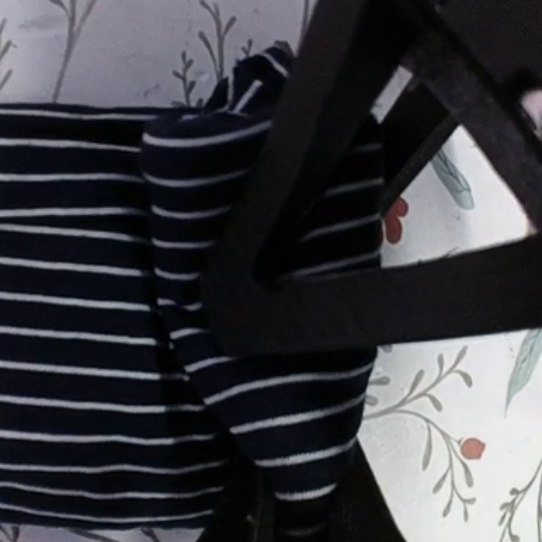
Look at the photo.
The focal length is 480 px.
> Is the closest approach of the TCP's axis to the navy underwear at column 11, row 301 within 4 cm? Format: JSON
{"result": false}
